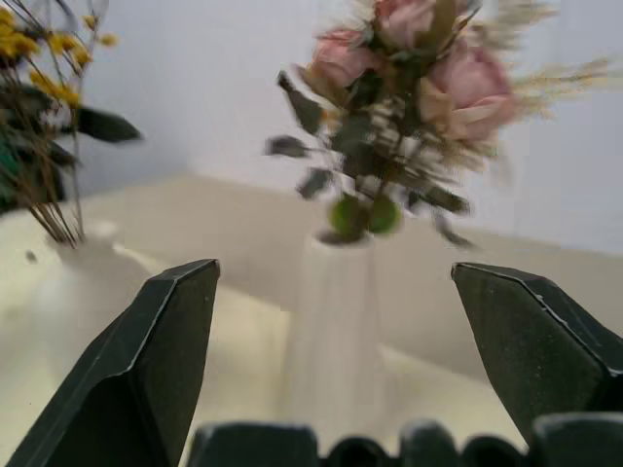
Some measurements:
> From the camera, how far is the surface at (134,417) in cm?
6.1 centimeters.
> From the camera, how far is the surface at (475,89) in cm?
18.5 centimeters.
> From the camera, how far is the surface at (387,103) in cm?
20.5 centimeters.
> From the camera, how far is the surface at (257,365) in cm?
35.1 centimeters.
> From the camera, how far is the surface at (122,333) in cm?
6.3 centimeters.
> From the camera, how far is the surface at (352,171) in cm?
22.7 centimeters.
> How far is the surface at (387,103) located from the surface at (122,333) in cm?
18.1 centimeters.
